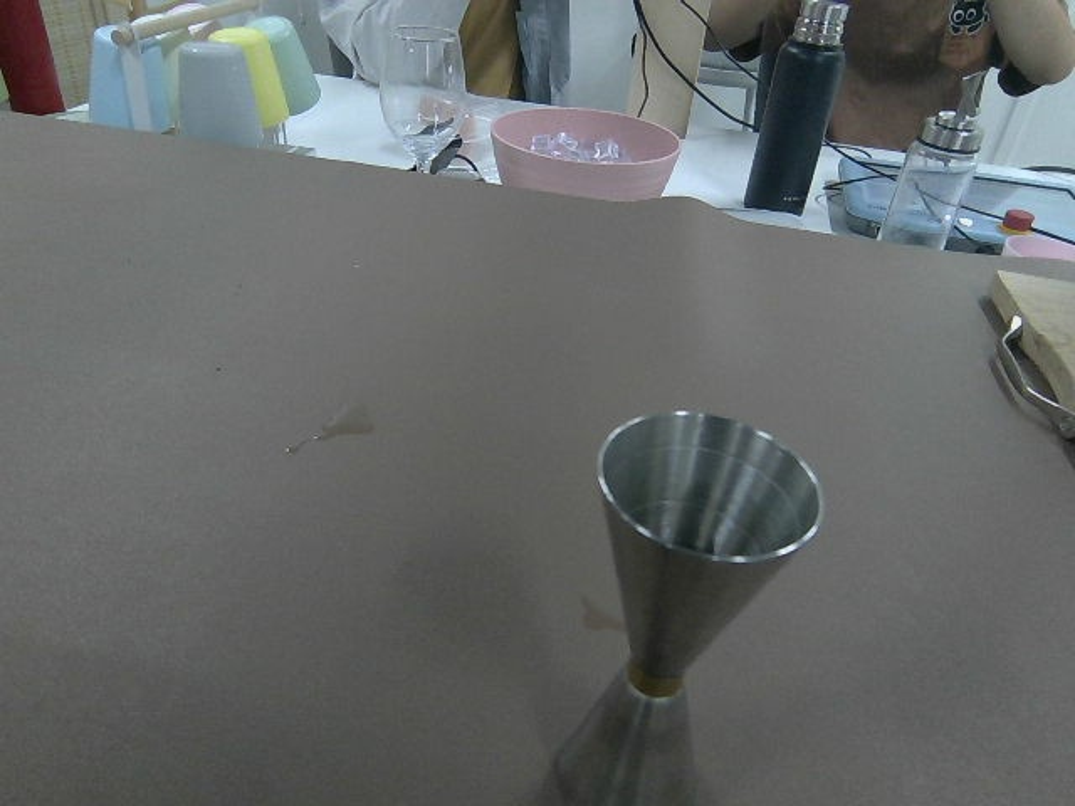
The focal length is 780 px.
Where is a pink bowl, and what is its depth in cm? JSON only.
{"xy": [625, 177], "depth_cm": 73.1}
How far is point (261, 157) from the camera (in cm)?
64.9
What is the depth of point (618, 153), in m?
0.849
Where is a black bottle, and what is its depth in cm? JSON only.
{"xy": [808, 71], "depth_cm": 82.0}
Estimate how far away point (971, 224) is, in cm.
85.0
